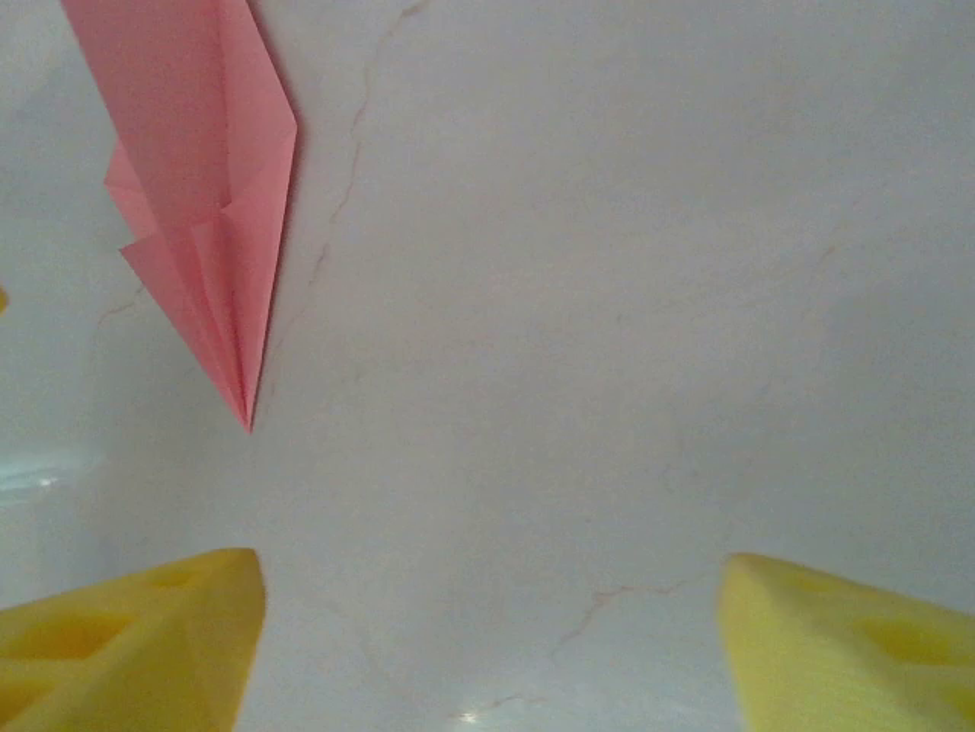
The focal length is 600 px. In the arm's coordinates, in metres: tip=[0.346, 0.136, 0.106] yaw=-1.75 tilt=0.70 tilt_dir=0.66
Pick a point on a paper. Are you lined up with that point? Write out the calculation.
Paper: at (191, 90)
Spot straight below the gripper: (662, 478)
Gap right in the image ≈ -0.198 m
Gap up in the image ≈ 0.148 m
Image right, in the arm's axes = (cos(yaw), sin(yaw)) = (cos(-1.75), sin(-1.75)) = (-0.178, -0.984)
Image up, in the arm's axes = (-sin(yaw), cos(yaw)) = (0.984, -0.178)
Move = gap right × image right + gap up × image up = -0.198 × (-0.178, -0.984) + 0.148 × (0.984, -0.178) = (0.181, 0.168) m
Goal = tip + move = (0.346, 0.136) + (0.181, 0.168) = (0.527, 0.304) m
Distance to move = √(0.181² + 0.168²) = 0.247 m
Lined up (within 0.02 m)? 0.247 ≥ 0.02, so no
